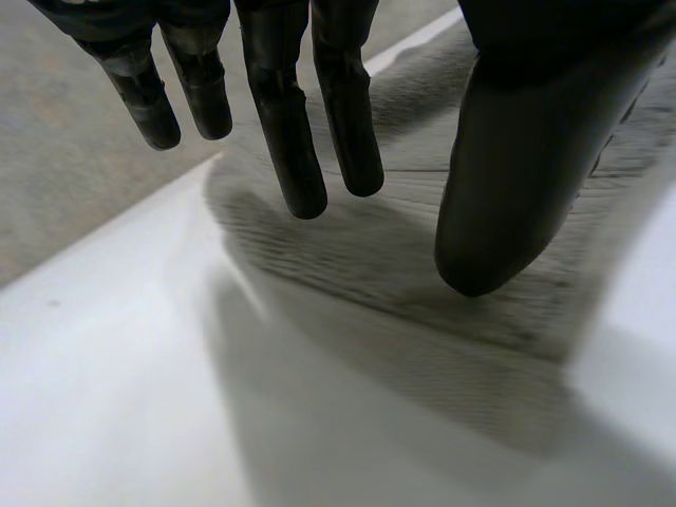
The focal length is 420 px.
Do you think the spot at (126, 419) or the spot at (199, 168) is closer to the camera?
spot at (126, 419)
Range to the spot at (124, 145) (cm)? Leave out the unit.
57.4
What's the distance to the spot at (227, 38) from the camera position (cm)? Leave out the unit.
59.1
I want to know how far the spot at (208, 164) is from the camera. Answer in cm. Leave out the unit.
60.8
